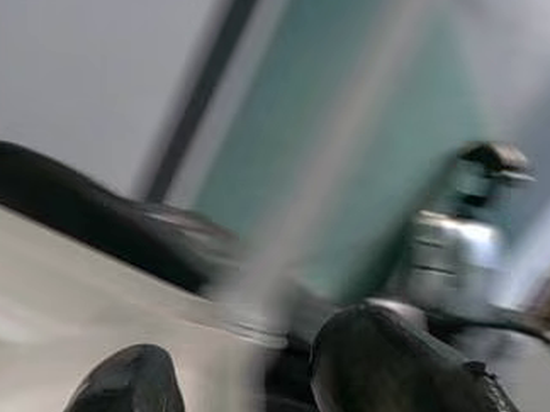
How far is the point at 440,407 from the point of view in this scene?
73 millimetres

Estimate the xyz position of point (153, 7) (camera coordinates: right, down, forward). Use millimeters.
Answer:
(-148, -238, 847)

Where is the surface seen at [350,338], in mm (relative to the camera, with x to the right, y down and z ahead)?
(10, 19, 97)

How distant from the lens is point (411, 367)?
8.2 centimetres

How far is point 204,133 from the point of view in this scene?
977 millimetres

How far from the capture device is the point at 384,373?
8.5 centimetres

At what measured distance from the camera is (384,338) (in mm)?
91

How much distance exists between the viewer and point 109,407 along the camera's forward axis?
7.3 centimetres

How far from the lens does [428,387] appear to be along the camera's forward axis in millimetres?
76

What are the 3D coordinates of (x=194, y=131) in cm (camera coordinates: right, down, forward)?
(-11.3, -10.2, 96.4)

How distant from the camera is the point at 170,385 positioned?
0.090 metres

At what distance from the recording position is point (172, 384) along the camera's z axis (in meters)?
0.092
